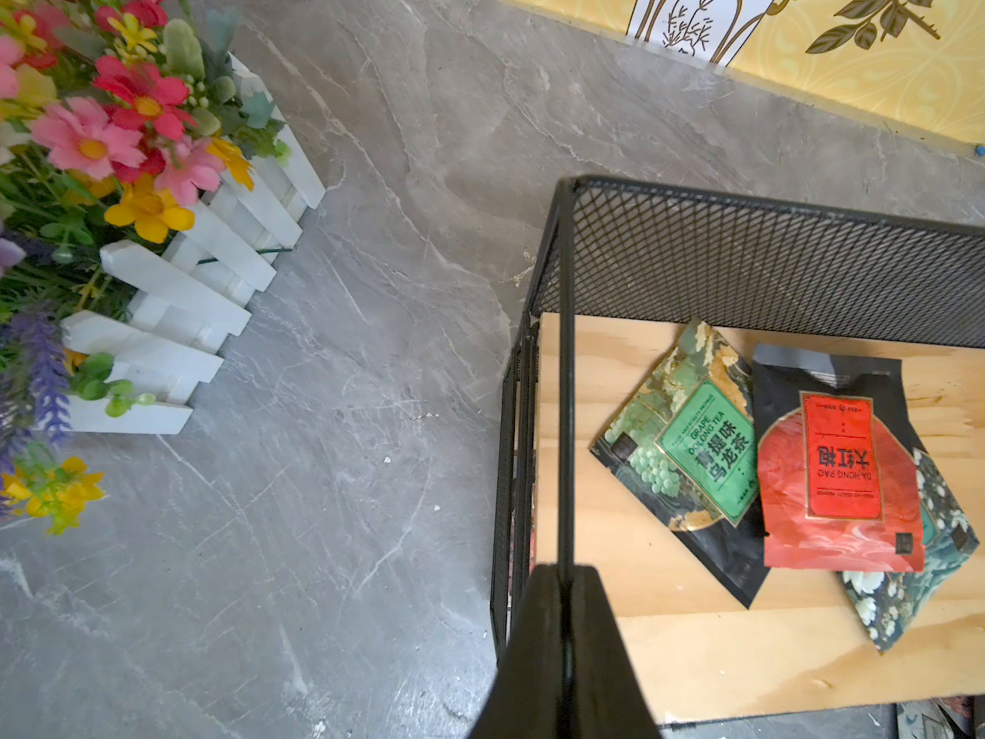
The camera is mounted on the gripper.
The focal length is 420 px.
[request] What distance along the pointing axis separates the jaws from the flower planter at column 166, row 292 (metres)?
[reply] 0.165 metres
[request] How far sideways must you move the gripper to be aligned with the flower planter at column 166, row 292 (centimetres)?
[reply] Left 22.1 centimetres
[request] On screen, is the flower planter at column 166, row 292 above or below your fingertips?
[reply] Above
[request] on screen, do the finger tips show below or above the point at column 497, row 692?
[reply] Above
